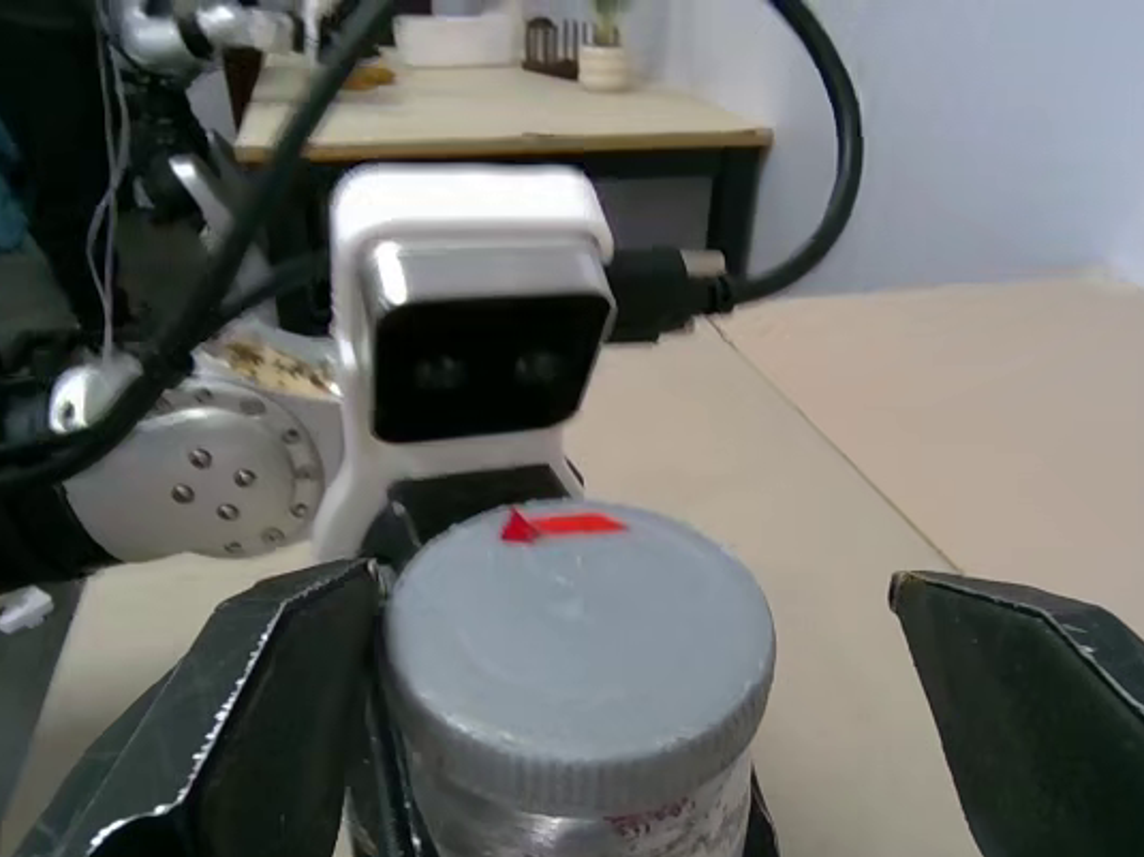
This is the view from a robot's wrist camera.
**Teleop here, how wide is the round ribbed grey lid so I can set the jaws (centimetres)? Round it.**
4

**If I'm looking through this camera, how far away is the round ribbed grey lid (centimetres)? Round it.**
9

